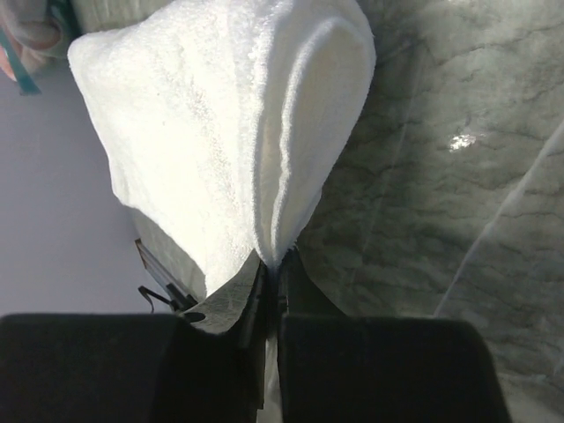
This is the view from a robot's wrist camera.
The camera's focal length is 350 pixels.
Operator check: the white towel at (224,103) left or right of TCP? left
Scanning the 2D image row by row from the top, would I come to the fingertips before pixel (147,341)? yes
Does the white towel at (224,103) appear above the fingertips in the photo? yes
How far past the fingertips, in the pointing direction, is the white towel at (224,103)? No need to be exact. around 0.05 m
